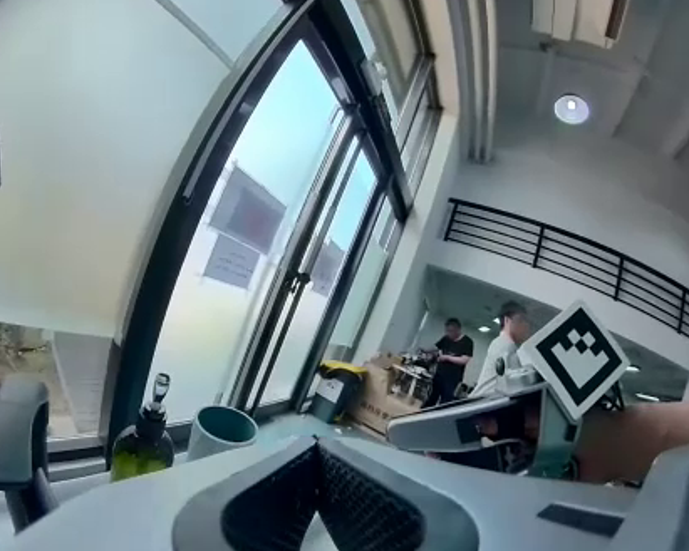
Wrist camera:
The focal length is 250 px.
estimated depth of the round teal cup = 0.27 m
